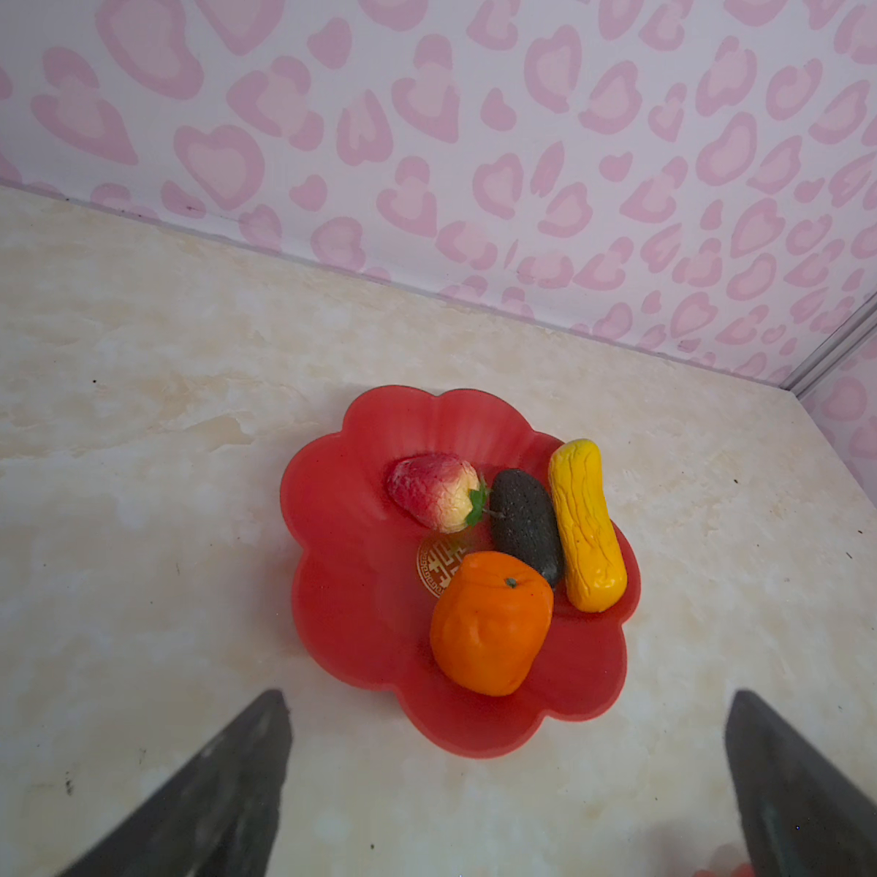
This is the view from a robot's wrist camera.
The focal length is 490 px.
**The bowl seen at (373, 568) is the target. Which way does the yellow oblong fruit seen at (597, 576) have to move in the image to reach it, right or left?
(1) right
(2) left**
2

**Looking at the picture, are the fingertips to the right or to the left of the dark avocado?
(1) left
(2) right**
1

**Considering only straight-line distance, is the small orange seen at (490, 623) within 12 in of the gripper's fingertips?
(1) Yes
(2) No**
1

